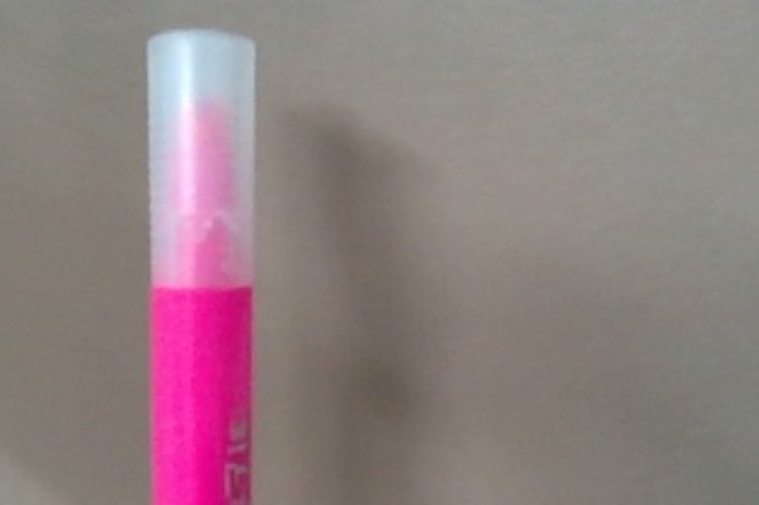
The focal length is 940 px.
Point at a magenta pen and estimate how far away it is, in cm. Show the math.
Location: (199, 68)
Edges: (153, 459), (250, 459)
Span in the image = 250 - 153 = 97 px
True span: about 1.4 cm
Depth = focal length * true span / span in the image = 940 * 1.4 / 97 = 13.6 cm
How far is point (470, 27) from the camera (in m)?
0.159
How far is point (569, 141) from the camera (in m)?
0.160
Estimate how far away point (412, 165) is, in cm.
17.0
